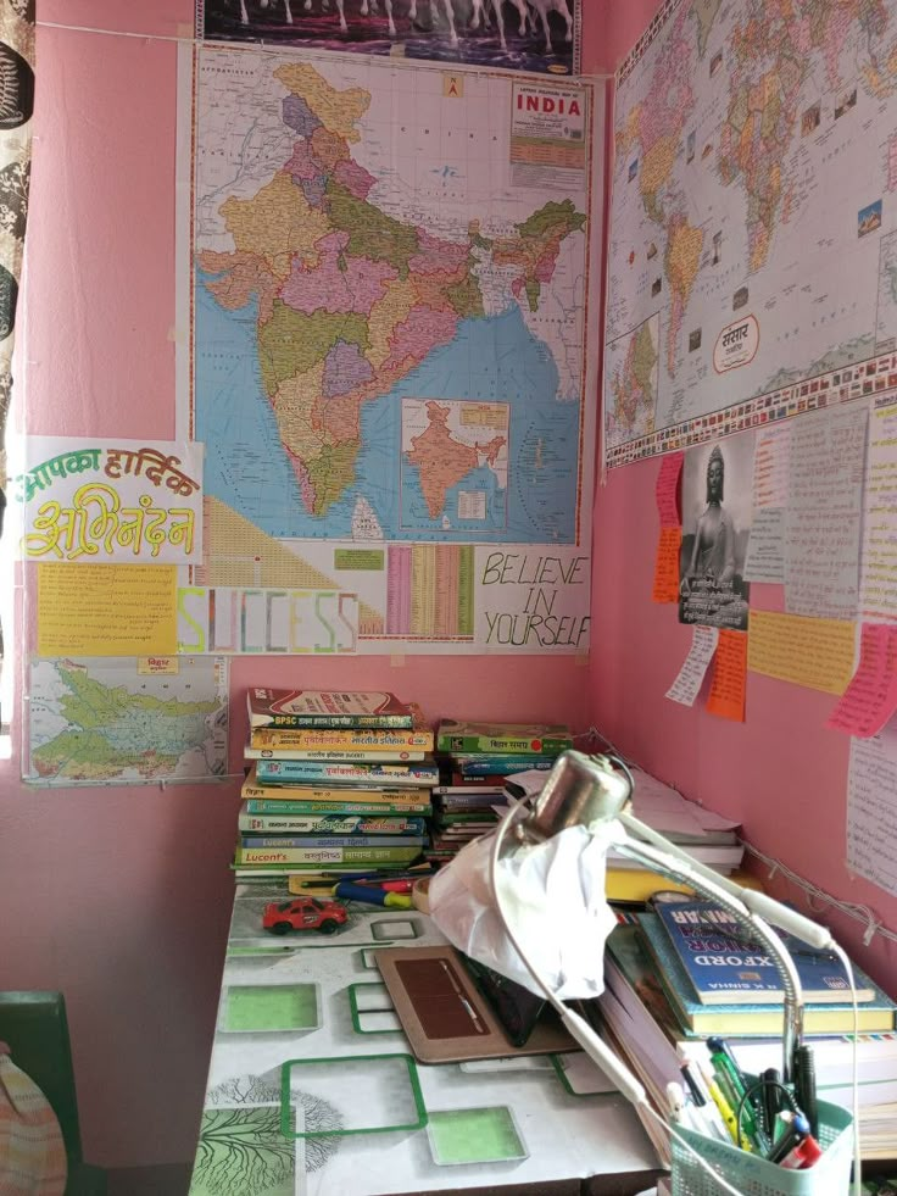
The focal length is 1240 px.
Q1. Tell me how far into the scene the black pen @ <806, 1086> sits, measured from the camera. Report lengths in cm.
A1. It's 82.9 centimeters away.

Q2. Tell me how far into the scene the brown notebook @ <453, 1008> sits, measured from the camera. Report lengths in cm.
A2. Approximately 114.5 centimeters.

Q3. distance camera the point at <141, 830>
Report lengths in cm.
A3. 168.5 centimeters, roughly.

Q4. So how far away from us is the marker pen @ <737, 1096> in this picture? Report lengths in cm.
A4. About 89.4 centimeters from the camera.

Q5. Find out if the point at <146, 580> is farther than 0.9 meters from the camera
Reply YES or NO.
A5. YES

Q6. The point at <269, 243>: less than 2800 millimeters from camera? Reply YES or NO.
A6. YES

